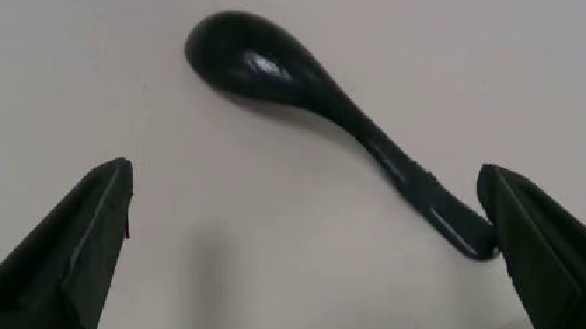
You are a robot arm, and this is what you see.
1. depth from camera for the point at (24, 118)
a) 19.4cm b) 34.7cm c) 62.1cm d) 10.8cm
a
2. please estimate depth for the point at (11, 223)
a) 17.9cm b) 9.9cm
a
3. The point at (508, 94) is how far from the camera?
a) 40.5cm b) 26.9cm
b
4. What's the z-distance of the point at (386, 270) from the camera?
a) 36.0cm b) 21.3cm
b
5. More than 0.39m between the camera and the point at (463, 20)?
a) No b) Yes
a
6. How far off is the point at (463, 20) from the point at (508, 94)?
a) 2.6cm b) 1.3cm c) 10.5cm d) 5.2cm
d
